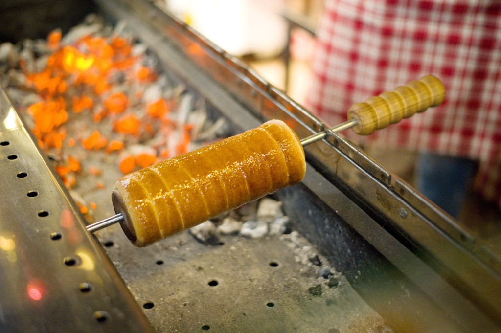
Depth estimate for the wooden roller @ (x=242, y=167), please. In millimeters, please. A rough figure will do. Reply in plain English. From where the picture was taken, the wooden roller @ (x=242, y=167) is about 910 mm away.
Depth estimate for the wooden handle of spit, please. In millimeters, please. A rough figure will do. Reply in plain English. From where the picture was taken, the wooden handle of spit is about 1084 mm away.
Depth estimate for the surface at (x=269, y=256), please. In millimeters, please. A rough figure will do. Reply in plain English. From where the picture was taken, the surface at (x=269, y=256) is about 1074 mm away.
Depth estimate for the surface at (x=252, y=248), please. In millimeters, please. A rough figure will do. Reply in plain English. From where the picture was taken, the surface at (x=252, y=248) is about 1093 mm away.
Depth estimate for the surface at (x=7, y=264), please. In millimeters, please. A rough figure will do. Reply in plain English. From where the picture was taken, the surface at (x=7, y=264) is about 817 mm away.
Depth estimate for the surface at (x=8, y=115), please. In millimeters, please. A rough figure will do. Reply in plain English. From where the picture was taken, the surface at (x=8, y=115) is about 1047 mm away.
